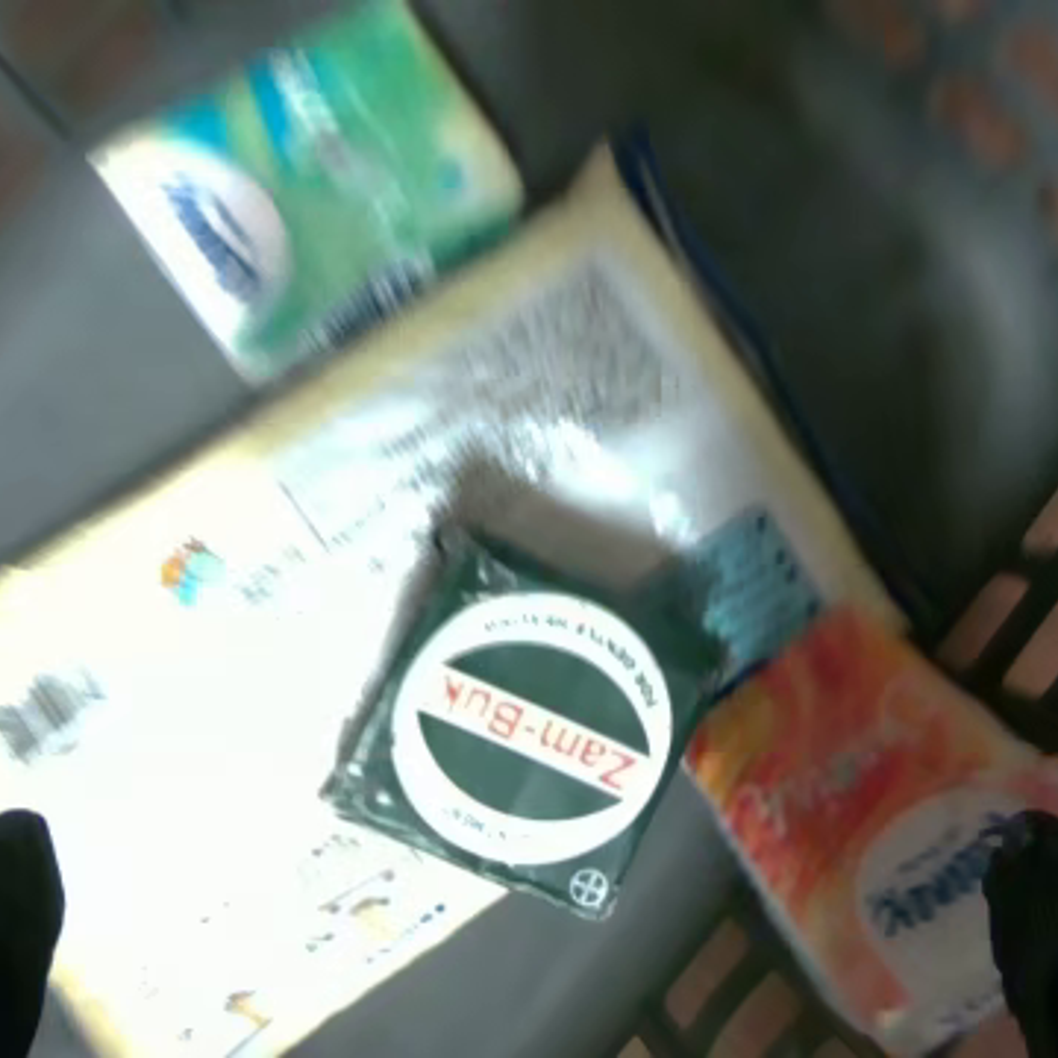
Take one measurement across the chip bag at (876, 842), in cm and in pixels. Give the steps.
True size ≈ 5.4 cm
Endpoints: (783, 921), (1006, 734)
Apparent size = √((1006 − 783)² + (921 − 734)²) = 291 px
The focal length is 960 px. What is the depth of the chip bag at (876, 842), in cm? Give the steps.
Distance from the camera = focal length × true size ÷ apparent size = 960 × 5.4 ÷ 291 = 17.8 cm
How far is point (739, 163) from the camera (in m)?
0.24
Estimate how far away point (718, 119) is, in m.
0.24
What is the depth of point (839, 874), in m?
0.17
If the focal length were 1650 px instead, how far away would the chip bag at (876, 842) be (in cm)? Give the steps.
Distance from the camera = focal length × true size ÷ apparent size = 1650 × 5.4 ÷ 291 = 30.6 cm
